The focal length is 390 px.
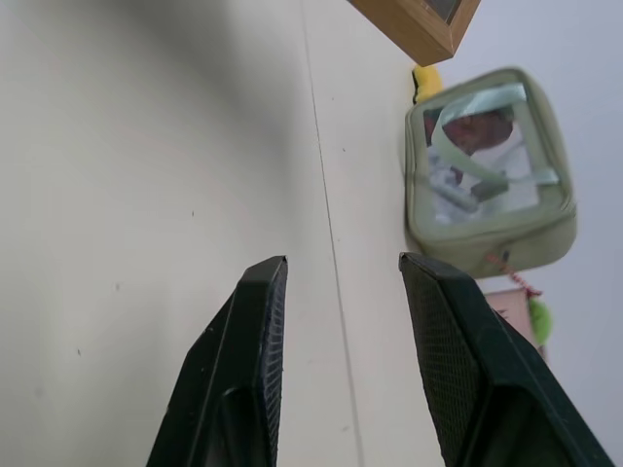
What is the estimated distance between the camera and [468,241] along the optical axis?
1.263 feet

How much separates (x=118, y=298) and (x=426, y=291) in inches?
4.59

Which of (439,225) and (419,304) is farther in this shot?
(439,225)

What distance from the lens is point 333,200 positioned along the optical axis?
0.304 meters

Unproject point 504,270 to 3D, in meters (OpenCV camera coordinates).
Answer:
(0.209, 0.039, 0.407)

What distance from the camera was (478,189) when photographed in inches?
16.75

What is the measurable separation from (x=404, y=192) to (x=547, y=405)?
406 millimetres

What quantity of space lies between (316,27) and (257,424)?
359mm

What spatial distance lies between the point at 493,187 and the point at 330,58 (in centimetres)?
22.0

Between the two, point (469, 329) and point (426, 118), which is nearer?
point (469, 329)

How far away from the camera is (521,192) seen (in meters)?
0.388

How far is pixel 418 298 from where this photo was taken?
0.283 ft

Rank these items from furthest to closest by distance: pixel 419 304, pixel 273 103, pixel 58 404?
pixel 273 103
pixel 58 404
pixel 419 304

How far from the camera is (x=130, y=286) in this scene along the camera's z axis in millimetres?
150

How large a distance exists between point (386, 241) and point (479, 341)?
31.8cm

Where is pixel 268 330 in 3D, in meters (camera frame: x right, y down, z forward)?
(-0.007, 0.017, 0.067)

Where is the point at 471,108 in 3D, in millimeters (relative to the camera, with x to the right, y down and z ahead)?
(198, -152, 464)

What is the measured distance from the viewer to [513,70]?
17.89 inches

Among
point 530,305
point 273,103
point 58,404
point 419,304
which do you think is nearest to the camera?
point 419,304

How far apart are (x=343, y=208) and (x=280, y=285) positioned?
9.07 inches

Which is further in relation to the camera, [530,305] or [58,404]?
[530,305]

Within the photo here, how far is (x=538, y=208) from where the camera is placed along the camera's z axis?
0.364 metres

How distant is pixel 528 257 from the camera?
39.2 cm
